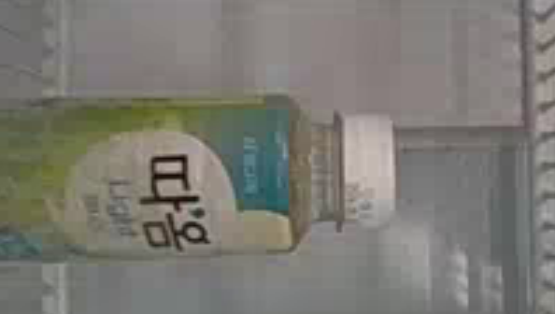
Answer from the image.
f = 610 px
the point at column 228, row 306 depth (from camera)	15 in.
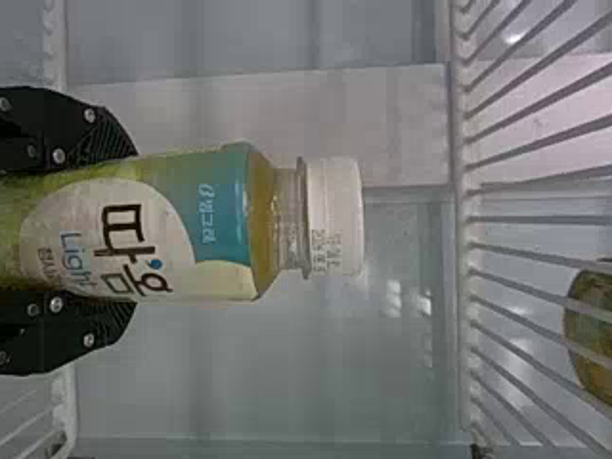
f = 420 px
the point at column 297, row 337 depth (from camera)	12 in.
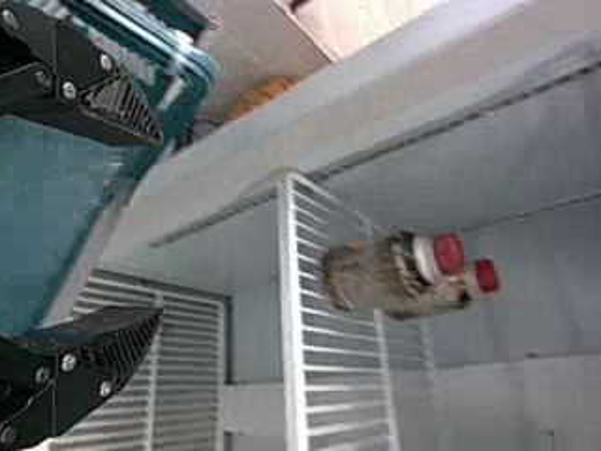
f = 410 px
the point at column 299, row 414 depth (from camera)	13 in.
